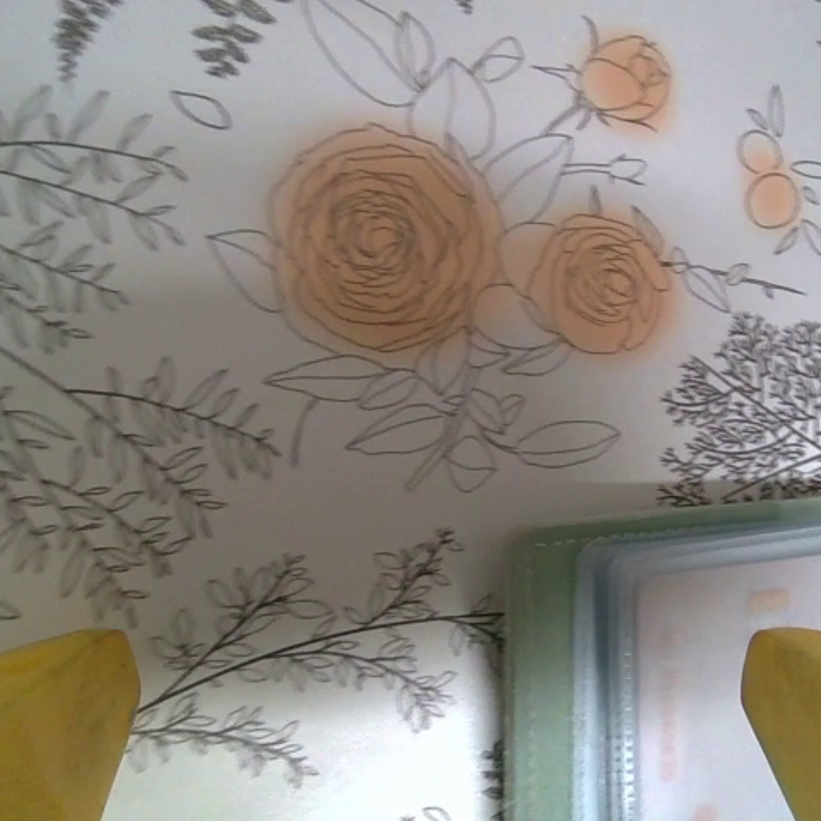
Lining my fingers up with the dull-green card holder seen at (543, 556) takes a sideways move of 15 mm right.
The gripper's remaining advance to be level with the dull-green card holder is 29 mm.
